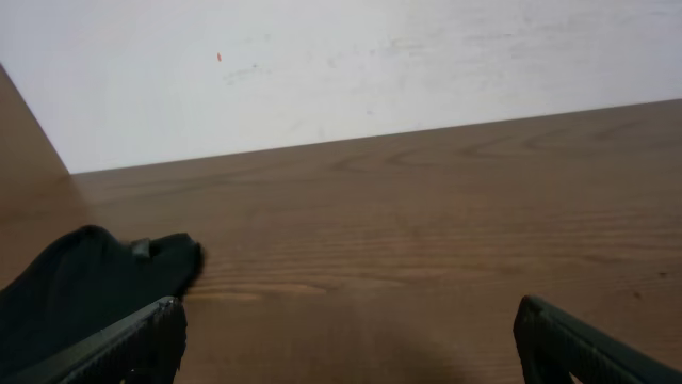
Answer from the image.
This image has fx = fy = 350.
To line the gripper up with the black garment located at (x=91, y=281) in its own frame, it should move 24.1 centimeters left and 14.7 centimeters down.
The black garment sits 32.6 centimeters from the camera.
